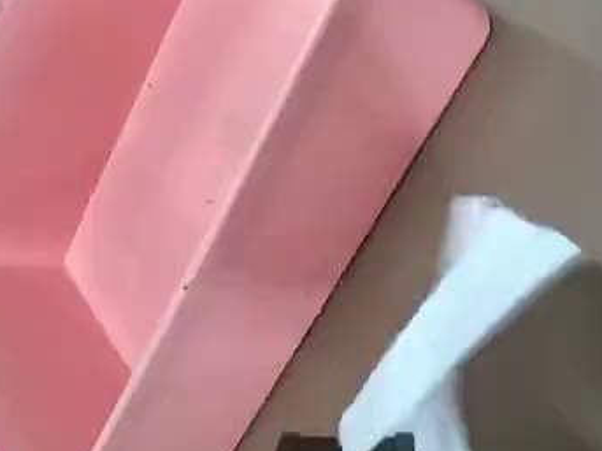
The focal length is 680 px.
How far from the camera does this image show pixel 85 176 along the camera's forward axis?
1.634ft

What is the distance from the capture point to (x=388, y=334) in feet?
1.055

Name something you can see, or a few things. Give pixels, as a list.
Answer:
- tissue [455, 327]

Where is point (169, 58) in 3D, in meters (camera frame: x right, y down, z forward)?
(-0.084, -0.108, 0.462)

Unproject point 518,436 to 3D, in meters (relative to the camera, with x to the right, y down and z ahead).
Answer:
(0.091, 0.088, 0.271)

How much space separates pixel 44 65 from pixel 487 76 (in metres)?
0.277

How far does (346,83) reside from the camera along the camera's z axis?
10.12 inches

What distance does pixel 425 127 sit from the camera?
1.015ft

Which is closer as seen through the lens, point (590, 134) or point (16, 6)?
point (590, 134)

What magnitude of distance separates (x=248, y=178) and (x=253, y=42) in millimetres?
179

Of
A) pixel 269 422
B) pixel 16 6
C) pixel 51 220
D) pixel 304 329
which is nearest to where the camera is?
pixel 304 329

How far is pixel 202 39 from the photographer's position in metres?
0.440

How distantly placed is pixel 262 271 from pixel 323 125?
7.0cm

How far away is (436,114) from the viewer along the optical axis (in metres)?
0.309

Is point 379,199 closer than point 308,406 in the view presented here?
Yes

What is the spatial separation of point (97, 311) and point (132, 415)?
0.680 ft

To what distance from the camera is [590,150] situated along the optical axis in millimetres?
263

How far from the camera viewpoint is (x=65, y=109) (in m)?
0.463
